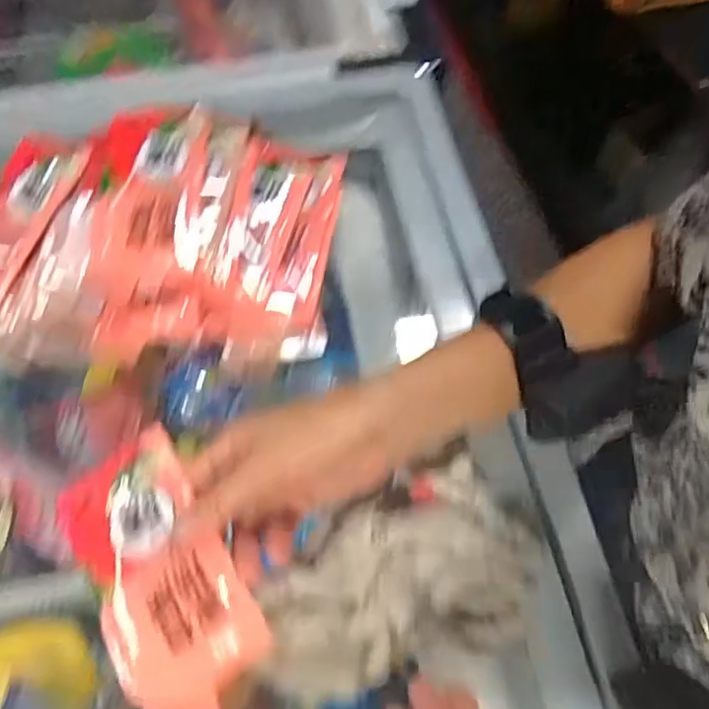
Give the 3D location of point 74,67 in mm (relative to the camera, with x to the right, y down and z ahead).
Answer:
(-446, -457, 1027)

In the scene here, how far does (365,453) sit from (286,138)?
0.938 ft

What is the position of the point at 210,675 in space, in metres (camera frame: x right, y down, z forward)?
(-0.068, 0.152, 0.305)

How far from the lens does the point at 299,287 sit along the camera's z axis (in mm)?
455

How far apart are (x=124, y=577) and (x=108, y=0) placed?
1.15m

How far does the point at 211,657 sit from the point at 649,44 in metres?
1.11

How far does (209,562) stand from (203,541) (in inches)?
0.44

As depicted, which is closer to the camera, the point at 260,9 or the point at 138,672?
the point at 138,672

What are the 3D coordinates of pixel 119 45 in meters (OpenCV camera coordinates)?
(-0.368, -0.484, 1.012)

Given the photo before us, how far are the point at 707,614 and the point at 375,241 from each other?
340 mm

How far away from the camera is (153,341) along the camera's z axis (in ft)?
1.40

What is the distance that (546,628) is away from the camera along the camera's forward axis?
0.35 meters

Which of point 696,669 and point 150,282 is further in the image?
point 150,282

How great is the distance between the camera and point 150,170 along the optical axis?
44.0cm

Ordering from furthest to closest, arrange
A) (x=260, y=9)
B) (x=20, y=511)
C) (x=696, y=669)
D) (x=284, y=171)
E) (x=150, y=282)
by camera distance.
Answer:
(x=260, y=9)
(x=20, y=511)
(x=284, y=171)
(x=150, y=282)
(x=696, y=669)

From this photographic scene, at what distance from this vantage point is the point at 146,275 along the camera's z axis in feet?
1.38

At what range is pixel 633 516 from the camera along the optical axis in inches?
12.90

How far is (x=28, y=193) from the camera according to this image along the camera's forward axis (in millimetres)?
471

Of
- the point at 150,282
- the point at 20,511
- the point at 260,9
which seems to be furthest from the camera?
the point at 260,9

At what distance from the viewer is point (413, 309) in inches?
20.85

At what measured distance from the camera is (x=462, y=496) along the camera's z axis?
1.182ft

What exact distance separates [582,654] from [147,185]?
0.39 meters

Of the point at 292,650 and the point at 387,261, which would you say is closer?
the point at 292,650
